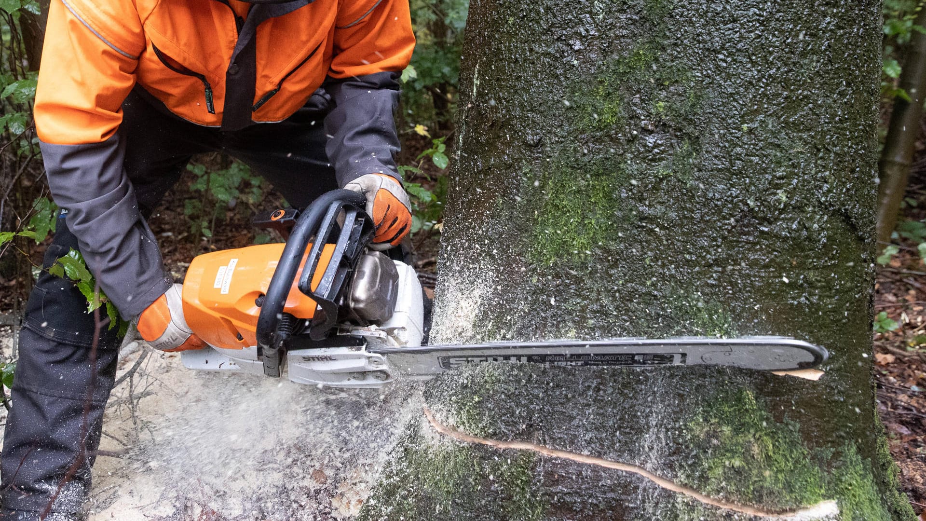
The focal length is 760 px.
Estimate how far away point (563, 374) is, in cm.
99.2
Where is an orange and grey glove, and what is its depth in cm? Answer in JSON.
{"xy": [384, 208], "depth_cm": 127.9}
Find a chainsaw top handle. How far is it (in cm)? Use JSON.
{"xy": [333, 279], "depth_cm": 107.1}
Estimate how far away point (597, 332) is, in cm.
98.0
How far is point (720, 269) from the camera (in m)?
0.934
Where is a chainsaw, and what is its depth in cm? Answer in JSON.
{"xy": [381, 315], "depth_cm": 114.4}
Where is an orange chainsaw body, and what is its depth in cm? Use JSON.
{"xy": [239, 293], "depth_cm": 113.0}
